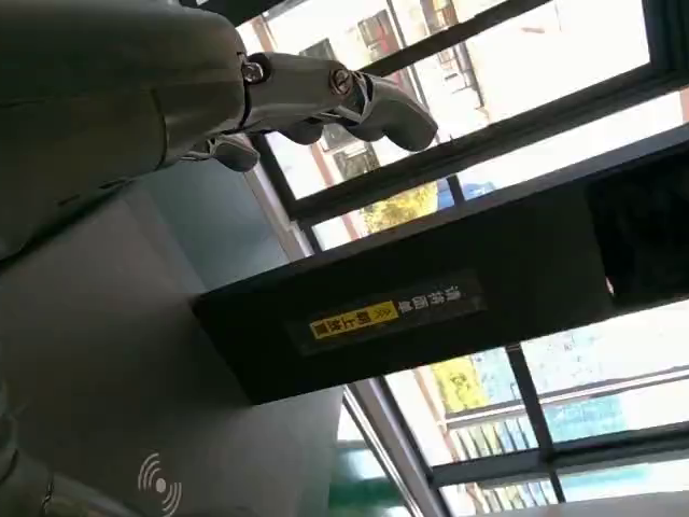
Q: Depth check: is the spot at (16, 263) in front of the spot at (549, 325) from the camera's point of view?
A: yes
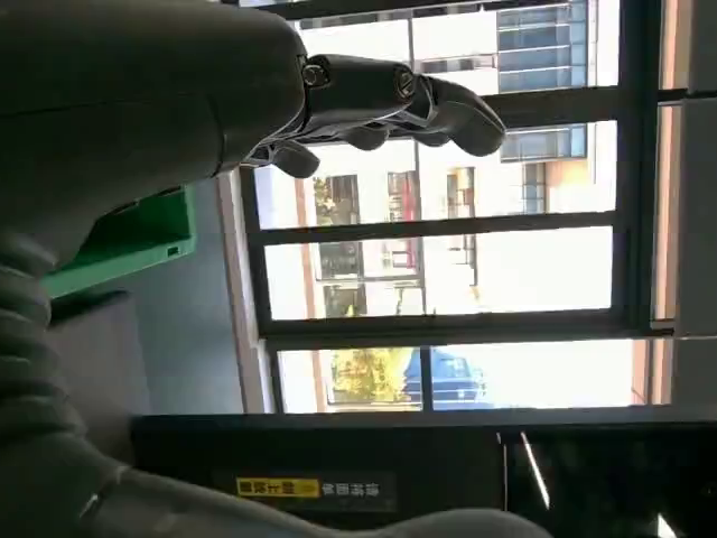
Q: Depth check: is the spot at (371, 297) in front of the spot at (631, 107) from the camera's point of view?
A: no
